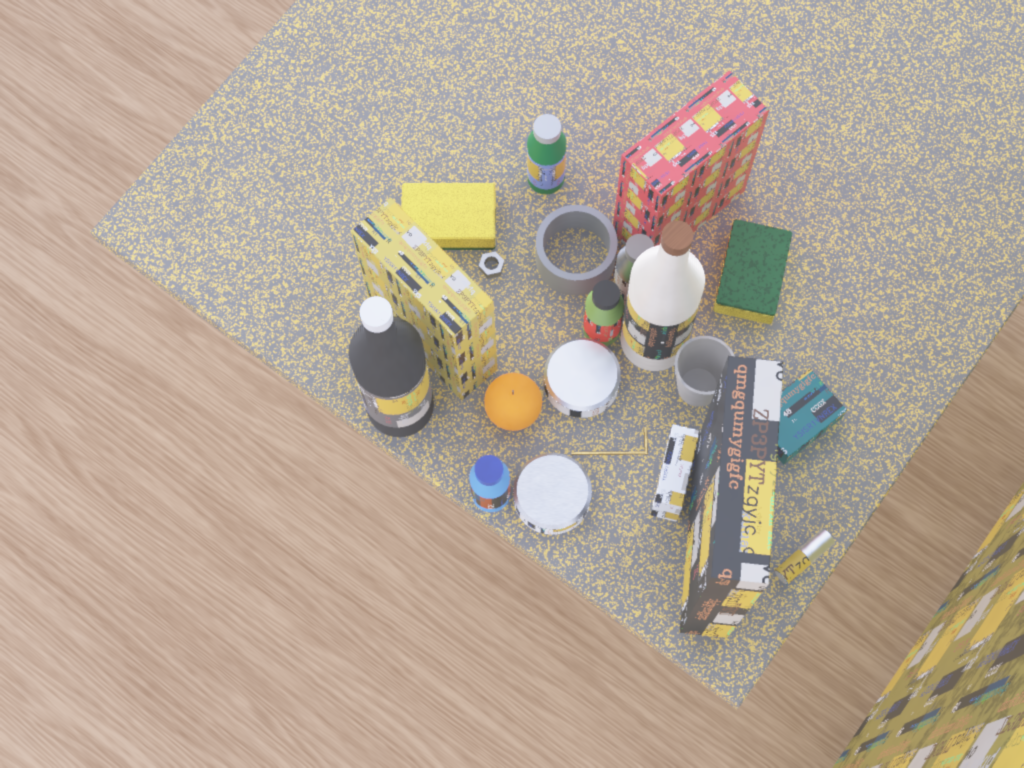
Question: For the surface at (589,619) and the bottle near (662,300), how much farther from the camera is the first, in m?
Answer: 0.87 metres

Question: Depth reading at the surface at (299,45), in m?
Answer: 1.94 metres

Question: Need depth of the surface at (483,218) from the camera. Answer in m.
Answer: 1.83 metres

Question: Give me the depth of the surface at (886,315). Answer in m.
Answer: 1.82 metres

